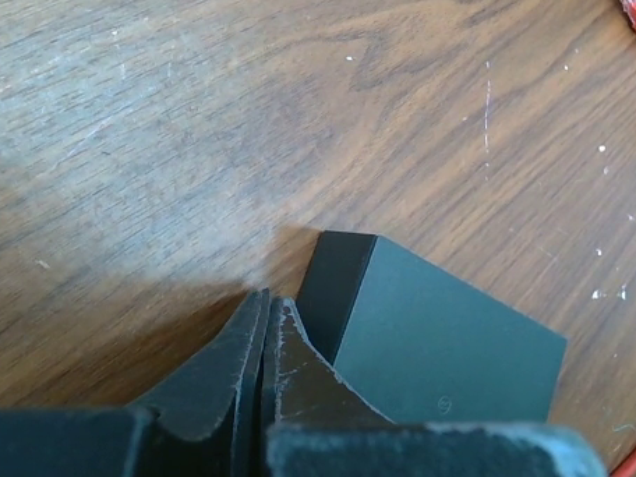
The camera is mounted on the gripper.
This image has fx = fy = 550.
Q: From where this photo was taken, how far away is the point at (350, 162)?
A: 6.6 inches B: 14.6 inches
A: A
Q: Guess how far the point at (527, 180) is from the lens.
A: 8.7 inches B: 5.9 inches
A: A
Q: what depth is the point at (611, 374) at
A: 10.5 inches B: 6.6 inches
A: A
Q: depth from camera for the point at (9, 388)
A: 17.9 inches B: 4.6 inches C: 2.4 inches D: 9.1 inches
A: B
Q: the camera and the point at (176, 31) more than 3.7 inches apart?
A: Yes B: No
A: A
